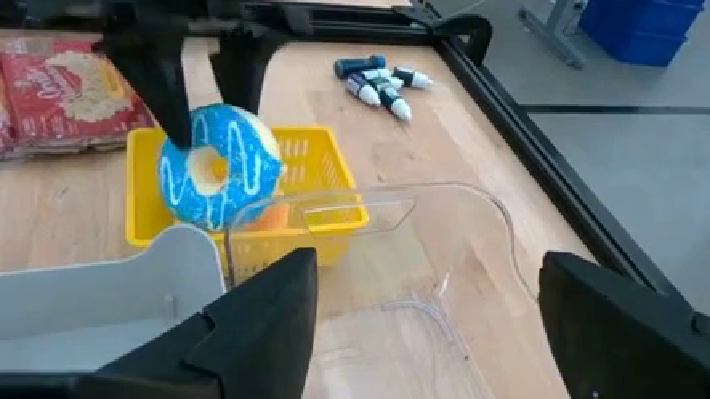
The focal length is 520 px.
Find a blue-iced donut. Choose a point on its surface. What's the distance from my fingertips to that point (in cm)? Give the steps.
Where the fingertips would meet: pixel (426, 266), depth ~ 10.9 cm
Blue-iced donut: pixel (236, 149), depth ~ 32.0 cm
Forward = object depth - fingertip depth = 32.0 - 10.9 = 21.1 cm
Right of the fingertips ~ -9.7 cm
Down from the fingertips ~ -3.6 cm
Straight-line distance = sqrt(forward**2 + right**2 + down**2) = sqrt(21.1**2 + (-9.7)**2 + (-3.6)**2) = 23.5 cm
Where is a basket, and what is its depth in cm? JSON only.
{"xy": [318, 173], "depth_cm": 42.2}
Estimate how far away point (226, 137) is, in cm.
32.1
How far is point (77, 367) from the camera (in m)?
0.291
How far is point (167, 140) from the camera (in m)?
0.330
